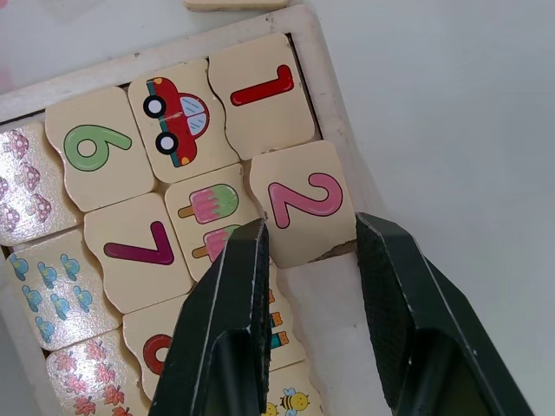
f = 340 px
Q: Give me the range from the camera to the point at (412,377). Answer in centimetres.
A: ~6.5 centimetres
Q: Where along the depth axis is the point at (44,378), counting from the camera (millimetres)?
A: ~116 millimetres
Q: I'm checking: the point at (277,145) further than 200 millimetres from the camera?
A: no
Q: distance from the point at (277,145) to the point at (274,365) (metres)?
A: ~0.075 metres
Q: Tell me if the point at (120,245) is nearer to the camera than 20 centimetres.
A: yes
